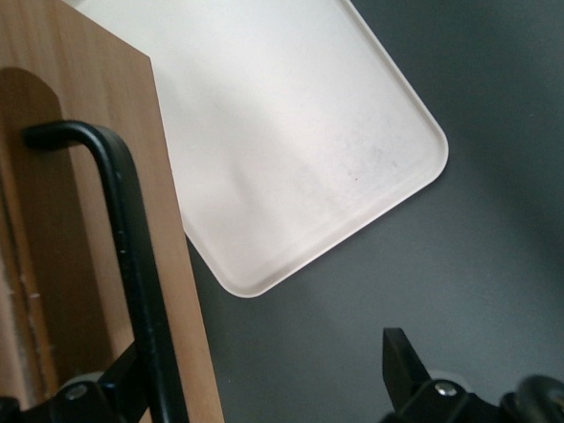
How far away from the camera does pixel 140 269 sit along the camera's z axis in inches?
4.80

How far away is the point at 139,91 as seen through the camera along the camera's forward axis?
21.6cm

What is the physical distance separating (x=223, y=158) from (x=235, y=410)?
0.285 metres

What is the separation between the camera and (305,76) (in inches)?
14.40

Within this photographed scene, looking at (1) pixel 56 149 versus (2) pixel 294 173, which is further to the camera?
(2) pixel 294 173

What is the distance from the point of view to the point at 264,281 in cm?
39.6

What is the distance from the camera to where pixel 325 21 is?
35.6cm

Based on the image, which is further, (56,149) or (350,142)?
(350,142)

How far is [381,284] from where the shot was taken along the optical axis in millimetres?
374

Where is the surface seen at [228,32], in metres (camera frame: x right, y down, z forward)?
(-0.055, -0.184, 0.376)

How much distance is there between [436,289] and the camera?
1.194 ft

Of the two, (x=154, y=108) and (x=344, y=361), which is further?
(x=344, y=361)

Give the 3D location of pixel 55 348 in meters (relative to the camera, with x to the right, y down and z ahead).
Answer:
(-0.077, 0.047, 0.128)

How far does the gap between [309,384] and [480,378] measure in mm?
175

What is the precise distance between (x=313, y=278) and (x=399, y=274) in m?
0.088

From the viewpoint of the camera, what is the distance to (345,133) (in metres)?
0.365

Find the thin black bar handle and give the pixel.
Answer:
(136, 265)

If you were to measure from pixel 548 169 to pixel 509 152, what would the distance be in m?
0.038
